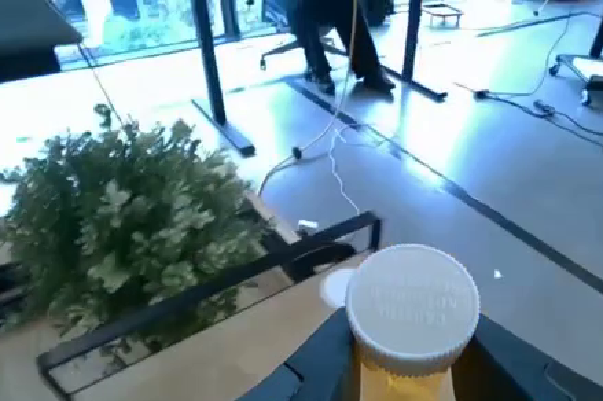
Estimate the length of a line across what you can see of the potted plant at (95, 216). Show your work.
Actual size ≈ 15.3 cm
Endpoints: (11, 254), (226, 160)
Apparent size = √((226 − 11)² + (254 − 160)²) = 235 px
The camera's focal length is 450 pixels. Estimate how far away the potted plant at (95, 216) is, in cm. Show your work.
Distance = focal length × actual size / apparent size = 450 × 15.3 / 235 = 29.3 cm
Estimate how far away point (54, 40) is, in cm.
65.4
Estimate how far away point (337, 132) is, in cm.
249.9
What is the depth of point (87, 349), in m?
0.213
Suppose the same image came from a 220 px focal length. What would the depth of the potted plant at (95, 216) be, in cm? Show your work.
Distance = focal length × actual size / apparent size = 220 × 15.3 / 235 = 14.3 cm
